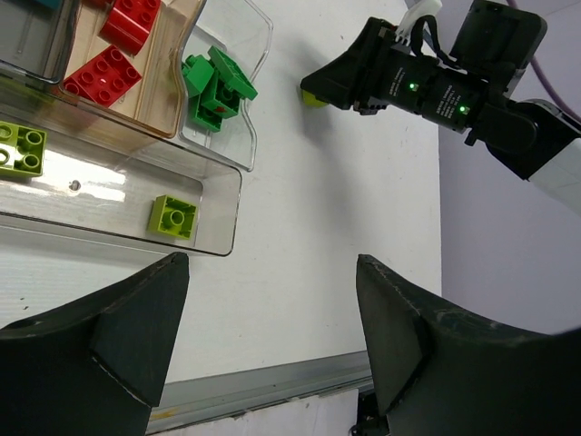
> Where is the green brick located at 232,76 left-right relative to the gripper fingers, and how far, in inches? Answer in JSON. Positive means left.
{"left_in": 1.6}
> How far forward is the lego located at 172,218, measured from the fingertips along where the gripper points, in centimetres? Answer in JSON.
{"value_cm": 12.1}
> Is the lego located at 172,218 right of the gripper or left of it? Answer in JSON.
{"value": "left"}
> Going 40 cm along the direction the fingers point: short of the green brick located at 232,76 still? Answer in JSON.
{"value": false}
